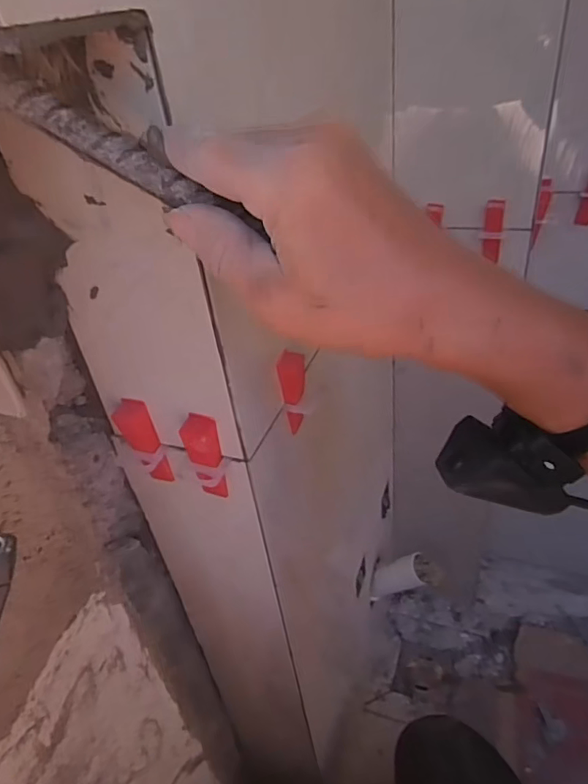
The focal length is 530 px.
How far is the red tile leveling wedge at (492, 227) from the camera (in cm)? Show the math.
Edge pixels: (496, 199), (490, 261)
Actual span ≈ 7.5 cm
Span in the image = √((496 − 490)² + (261 − 199)²) = 62 px
Depth = focal length × actual span ÷ span in the image = 530 × 7.5 ÷ 62 = 64.1 cm
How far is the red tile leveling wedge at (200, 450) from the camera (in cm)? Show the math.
Edge pixels: (194, 413), (211, 495)
Actual span ≈ 5.7 cm
Span in the image = √((211 − 194)² + (495 − 413)²) = 84 px
Depth = focal length × actual span ÷ span in the image = 530 × 5.7 ÷ 84 = 36.0 cm
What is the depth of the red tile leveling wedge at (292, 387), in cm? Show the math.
Edge pixels: (292, 352), (292, 434)
Actual span ≈ 6.3 cm
Span in the image = 434 − 352 = 82 px
Depth = focal length × actual span ÷ span in the image = 530 × 6.3 ÷ 82 = 40.7 cm
